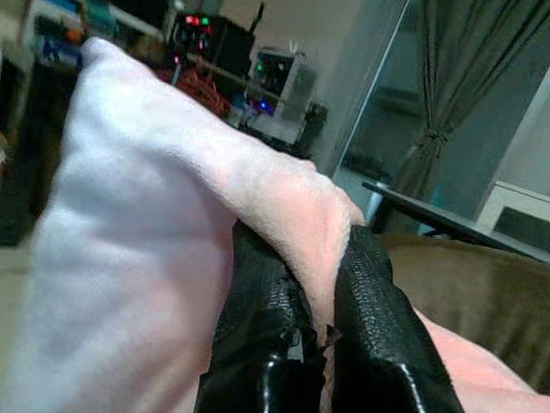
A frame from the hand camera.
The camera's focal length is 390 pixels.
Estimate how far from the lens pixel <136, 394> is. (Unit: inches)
Roughly 3.8 inches.
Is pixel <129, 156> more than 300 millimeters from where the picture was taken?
No.
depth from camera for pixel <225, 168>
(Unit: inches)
Roughly 3.6 inches.
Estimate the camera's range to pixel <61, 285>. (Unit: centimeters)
Roughly 11.4 centimeters.
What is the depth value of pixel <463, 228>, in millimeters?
Roughly 849 millimeters.
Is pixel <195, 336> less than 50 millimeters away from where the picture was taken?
No.
